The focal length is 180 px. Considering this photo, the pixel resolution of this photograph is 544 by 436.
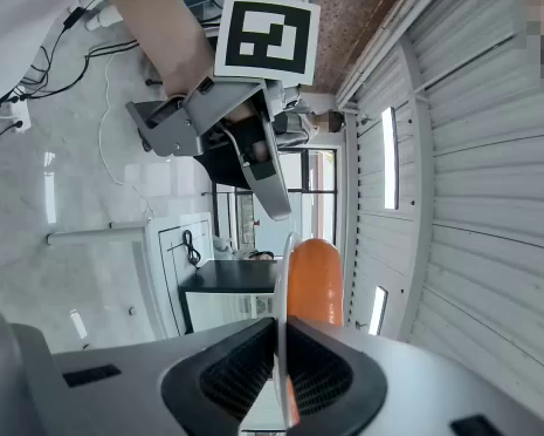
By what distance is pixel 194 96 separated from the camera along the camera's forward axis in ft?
0.37

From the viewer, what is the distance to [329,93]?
3.20 meters

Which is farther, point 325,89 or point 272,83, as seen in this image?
point 325,89

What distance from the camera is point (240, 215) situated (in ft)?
10.35

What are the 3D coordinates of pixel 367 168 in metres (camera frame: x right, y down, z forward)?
(1.711, -0.916, 2.902)

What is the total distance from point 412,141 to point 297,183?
2206mm

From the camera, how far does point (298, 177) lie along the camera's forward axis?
3.58m

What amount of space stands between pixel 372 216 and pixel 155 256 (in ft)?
10.18

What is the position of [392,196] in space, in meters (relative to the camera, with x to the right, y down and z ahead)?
(1.324, -0.257, 1.722)

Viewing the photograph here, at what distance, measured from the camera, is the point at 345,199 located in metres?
3.44

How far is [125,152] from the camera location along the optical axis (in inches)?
46.81

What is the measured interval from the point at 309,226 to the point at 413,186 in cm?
217.7

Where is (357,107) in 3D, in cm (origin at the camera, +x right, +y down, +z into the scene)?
(168.2, -224.6, 305.5)

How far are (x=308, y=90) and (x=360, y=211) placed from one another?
263.1cm

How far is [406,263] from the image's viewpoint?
1.87 m

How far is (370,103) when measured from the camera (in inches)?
101.34

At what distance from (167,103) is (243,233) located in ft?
10.16

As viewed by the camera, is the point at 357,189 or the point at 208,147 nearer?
the point at 208,147

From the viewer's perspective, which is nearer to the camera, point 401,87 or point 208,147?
point 208,147

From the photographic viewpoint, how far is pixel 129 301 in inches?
43.14

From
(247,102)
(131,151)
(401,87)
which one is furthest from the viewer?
(401,87)

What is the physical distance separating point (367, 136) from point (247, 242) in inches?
114.33

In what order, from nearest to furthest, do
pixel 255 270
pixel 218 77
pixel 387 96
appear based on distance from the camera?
pixel 218 77 → pixel 255 270 → pixel 387 96
